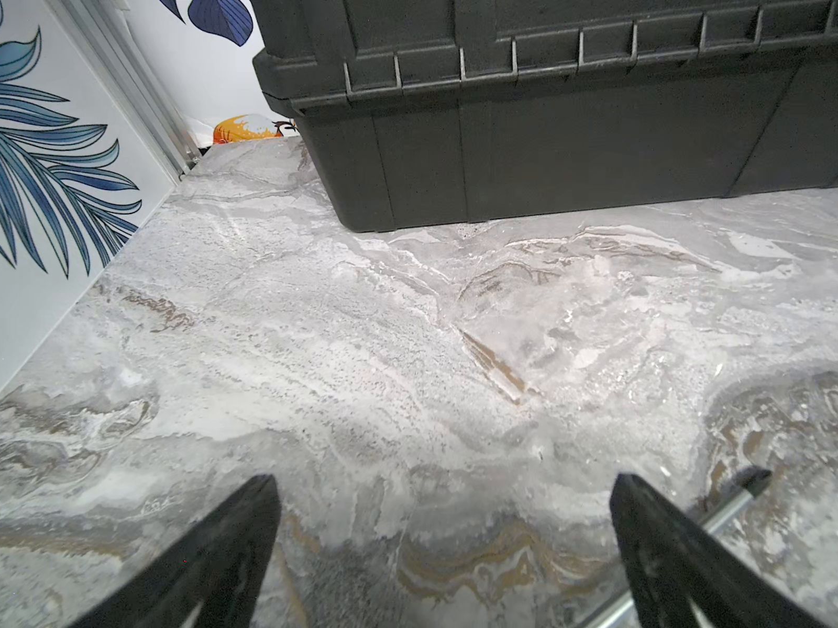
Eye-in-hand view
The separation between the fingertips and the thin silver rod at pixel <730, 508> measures 0.12 m.
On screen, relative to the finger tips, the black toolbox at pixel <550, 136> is higher.
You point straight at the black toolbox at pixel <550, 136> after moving 0.06 m to the right and 0.07 m up.
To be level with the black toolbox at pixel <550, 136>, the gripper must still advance 0.15 m.
